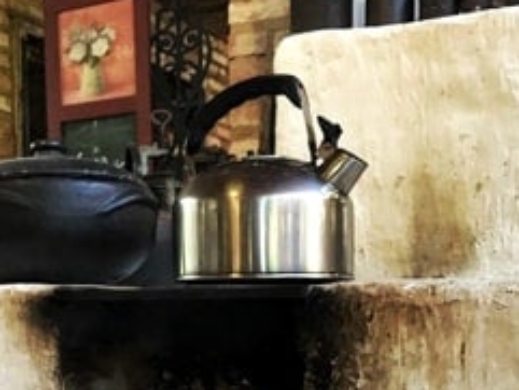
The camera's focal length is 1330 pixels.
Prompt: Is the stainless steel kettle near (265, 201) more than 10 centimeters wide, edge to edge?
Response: yes

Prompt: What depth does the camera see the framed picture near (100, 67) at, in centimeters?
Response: 309.4 centimeters

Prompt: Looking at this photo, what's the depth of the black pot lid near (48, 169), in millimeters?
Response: 1716 millimeters

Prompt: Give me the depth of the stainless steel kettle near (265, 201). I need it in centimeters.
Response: 156.0 centimeters

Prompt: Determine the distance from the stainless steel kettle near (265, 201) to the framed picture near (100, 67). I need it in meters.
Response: 1.659 meters

